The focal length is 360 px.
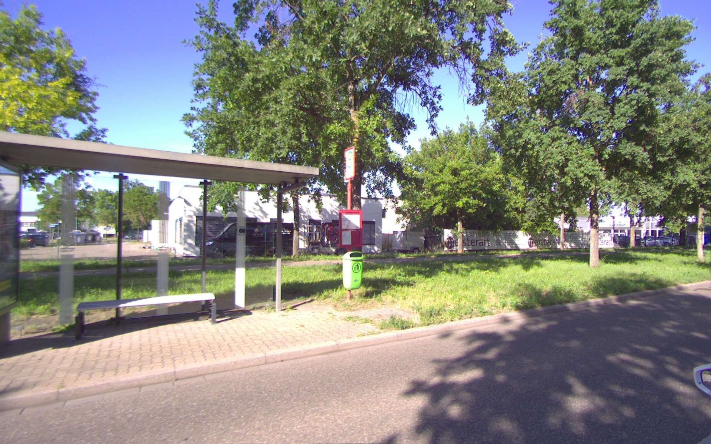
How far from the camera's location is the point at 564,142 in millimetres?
15835

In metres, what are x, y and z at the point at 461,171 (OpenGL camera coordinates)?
(6.65, 3.30, -23.54)

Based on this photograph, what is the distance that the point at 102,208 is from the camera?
5811 mm

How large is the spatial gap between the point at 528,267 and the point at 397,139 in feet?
26.0

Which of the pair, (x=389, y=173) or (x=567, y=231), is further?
(x=567, y=231)

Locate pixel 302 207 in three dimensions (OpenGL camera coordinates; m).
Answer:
(-4.24, 1.30, -27.93)

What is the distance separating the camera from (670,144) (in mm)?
13017

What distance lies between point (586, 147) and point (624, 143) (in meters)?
2.46

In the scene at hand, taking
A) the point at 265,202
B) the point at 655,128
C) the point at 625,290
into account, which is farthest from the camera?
the point at 265,202

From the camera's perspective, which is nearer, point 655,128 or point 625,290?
point 625,290

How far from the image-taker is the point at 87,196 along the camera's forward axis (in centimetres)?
4887

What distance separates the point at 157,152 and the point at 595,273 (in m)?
12.4

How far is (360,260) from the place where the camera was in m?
7.48

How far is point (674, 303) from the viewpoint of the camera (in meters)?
8.13

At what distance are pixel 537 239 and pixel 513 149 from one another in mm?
24500

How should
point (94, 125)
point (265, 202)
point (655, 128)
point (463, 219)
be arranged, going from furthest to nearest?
point (463, 219) > point (265, 202) > point (94, 125) > point (655, 128)

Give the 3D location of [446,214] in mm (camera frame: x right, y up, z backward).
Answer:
(7094, 781, -29369)

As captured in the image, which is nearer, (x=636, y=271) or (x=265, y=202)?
(x=636, y=271)

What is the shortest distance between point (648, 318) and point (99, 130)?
729 inches

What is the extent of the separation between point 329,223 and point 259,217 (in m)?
5.10

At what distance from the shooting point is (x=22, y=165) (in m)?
5.26

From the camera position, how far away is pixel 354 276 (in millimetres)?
7325

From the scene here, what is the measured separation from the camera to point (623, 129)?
471 inches
